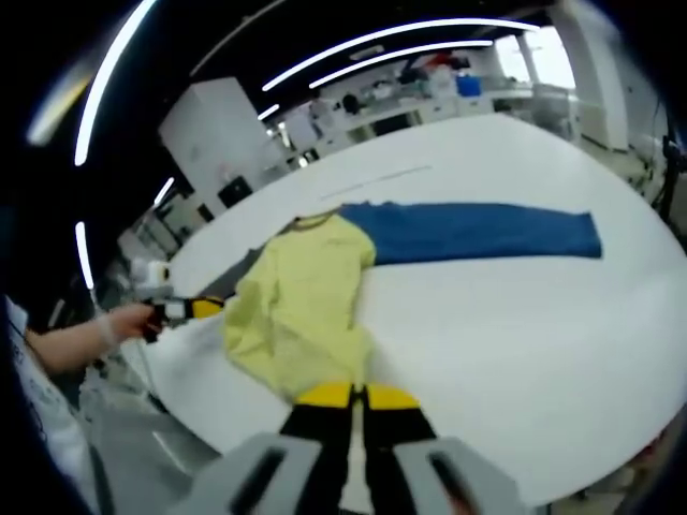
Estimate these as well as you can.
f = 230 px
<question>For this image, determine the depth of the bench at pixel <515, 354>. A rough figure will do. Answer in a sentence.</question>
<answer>The bench at pixel <515, 354> sits 14 centimetres from the camera.</answer>
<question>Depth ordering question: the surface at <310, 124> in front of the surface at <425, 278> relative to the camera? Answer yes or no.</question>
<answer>No.</answer>
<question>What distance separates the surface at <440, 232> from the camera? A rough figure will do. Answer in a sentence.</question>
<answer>The surface at <440, 232> appears at a camera distance of 28 centimetres.</answer>
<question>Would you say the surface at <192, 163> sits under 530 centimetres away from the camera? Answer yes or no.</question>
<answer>Yes.</answer>
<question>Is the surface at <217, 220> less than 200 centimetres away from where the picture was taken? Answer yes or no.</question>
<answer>Yes.</answer>
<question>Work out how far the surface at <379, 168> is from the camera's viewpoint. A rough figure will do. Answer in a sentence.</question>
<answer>The distance between the lens and the surface at <379, 168> is 57 centimetres.</answer>
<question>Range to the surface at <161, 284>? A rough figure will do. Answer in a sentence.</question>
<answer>The scene depth at the surface at <161, 284> is 28 centimetres.</answer>
